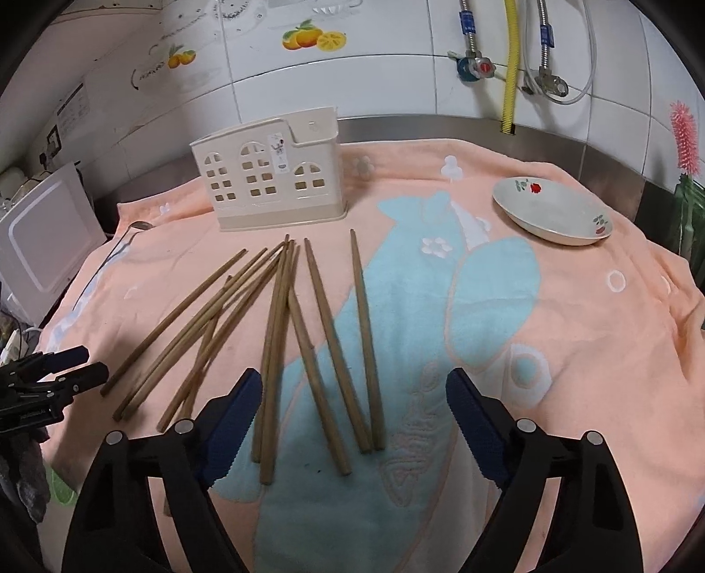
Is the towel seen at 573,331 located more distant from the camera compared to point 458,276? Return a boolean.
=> false
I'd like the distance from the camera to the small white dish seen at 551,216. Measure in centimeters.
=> The small white dish seen at 551,216 sits about 29.4 centimeters away.
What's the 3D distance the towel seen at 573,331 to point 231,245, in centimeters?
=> That's roughly 38.7 centimeters.
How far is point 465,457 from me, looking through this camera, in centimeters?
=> About 12.4 centimeters from the camera.
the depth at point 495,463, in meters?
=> I'd estimate 0.061 meters.
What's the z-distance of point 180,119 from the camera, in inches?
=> 13.8 inches, roughly.
